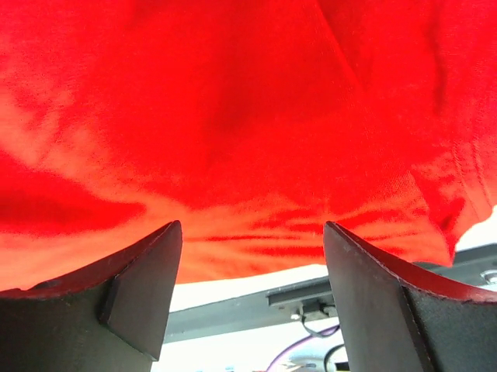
Q: What is the Euclidean distance from the gripper fingertips to the red cloth at pixel column 254, row 122?
(1) 108 millimetres
(2) 52 millimetres
(3) 225 millimetres
A: (2) 52 millimetres
